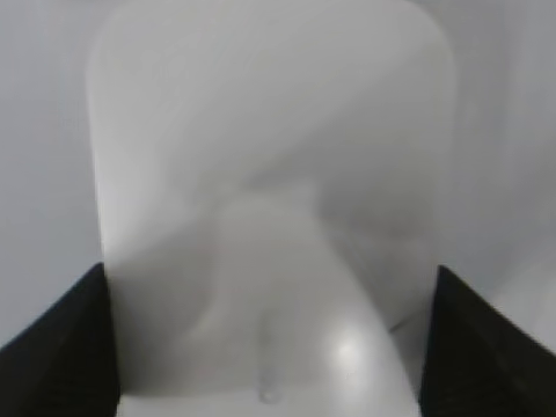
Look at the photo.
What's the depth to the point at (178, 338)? 110 mm
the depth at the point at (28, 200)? 128 mm
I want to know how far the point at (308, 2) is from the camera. 86 mm
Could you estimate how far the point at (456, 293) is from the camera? 101 mm
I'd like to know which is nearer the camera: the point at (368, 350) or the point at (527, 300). The point at (368, 350)
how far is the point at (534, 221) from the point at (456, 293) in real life 34 mm
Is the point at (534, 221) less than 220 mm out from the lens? Yes
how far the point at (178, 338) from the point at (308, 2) 66 mm
